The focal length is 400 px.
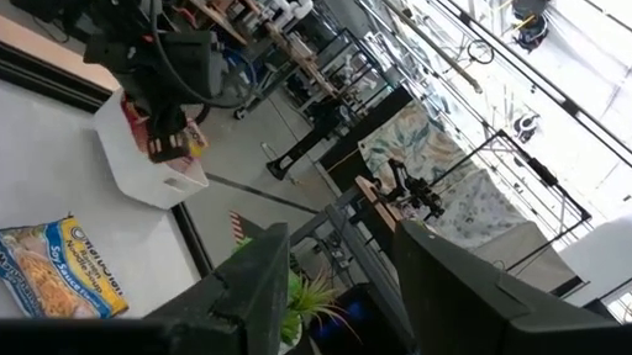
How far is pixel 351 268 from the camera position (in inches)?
117.93

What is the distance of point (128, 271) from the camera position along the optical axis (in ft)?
1.676

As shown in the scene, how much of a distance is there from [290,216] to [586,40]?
323.7cm

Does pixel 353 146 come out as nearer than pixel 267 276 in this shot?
No

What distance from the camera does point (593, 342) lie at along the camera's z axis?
0.044 metres

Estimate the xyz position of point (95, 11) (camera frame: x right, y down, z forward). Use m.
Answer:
(-0.240, -0.181, 0.419)

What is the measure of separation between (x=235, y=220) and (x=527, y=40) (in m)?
3.573

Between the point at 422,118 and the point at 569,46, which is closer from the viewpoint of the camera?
the point at 569,46

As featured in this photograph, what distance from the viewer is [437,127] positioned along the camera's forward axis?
5.267m

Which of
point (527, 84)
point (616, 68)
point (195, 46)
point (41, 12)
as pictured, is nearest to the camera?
point (195, 46)

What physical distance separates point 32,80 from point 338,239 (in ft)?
8.854

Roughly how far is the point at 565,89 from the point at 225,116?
11.682 feet

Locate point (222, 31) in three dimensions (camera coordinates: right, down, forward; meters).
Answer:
(-0.900, -1.406, 3.767)

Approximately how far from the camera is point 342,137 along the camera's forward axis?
5448 mm

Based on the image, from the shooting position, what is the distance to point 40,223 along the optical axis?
0.446m

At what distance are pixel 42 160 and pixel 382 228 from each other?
254.7cm

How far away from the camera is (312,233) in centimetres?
310.9

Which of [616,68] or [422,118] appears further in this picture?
[422,118]

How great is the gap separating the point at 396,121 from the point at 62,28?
4018 millimetres

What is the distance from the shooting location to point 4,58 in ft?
1.828

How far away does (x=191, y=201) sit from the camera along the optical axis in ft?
8.087

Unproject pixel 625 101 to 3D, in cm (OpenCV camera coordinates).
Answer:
(287.0, -70.7, 376.2)

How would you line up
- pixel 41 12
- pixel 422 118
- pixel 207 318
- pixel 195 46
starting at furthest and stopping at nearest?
pixel 422 118 → pixel 41 12 → pixel 195 46 → pixel 207 318
